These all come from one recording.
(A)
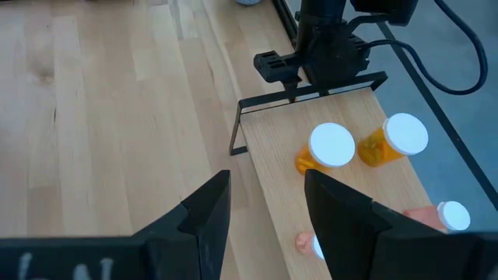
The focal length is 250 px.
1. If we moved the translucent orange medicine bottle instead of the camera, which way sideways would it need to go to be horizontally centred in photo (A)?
left
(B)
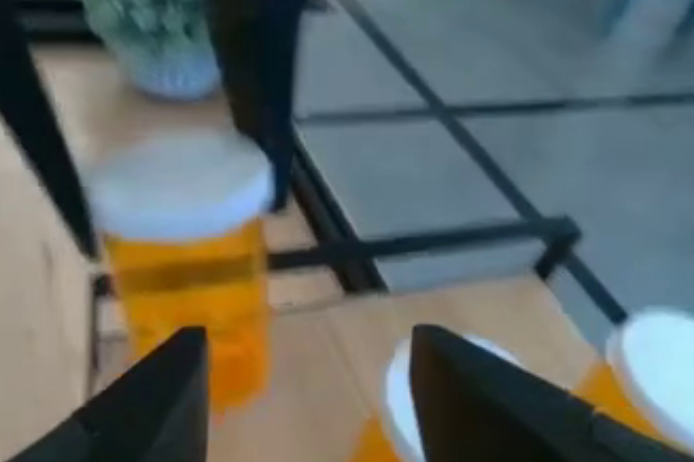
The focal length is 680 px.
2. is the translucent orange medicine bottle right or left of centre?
left
